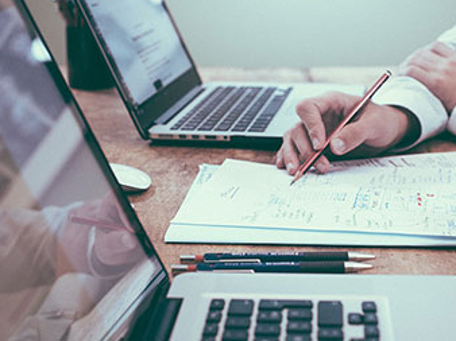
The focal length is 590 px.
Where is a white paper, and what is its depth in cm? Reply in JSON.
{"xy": [347, 198], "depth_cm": 46.5}
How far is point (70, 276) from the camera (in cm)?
32.0
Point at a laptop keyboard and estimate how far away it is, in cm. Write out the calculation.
Position in the image: (234, 109)
Endpoints: (172, 127), (289, 93)
Span in pixels = sqrt((289 - 172)^2 + (127 - 93)^2) = 122 px
Physical span ≈ 13.4 cm
Depth = focal length * physical span / span in pixels = 590 * 13.4 / 122 = 64.8 cm
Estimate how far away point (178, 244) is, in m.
0.427
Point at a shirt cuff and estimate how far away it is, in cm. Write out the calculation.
Position in the image: (414, 105)
Endpoints: (387, 81), (441, 131)
Span in pixels = sqrt((441 - 387)^2 + (131 - 81)^2) = 74 px
Physical span ≈ 7.6 cm
Depth = focal length * physical span / span in pixels = 590 * 7.6 / 74 = 60.6 cm
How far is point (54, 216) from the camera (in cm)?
31.7
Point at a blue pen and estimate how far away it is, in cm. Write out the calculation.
Position in the image: (274, 267)
Endpoints: (172, 267), (371, 267)
Span in pixels = 371 - 172 = 199 px
Physical span ≈ 13.0 cm
Depth = focal length * physical span / span in pixels = 590 * 13.0 / 199 = 38.5 cm
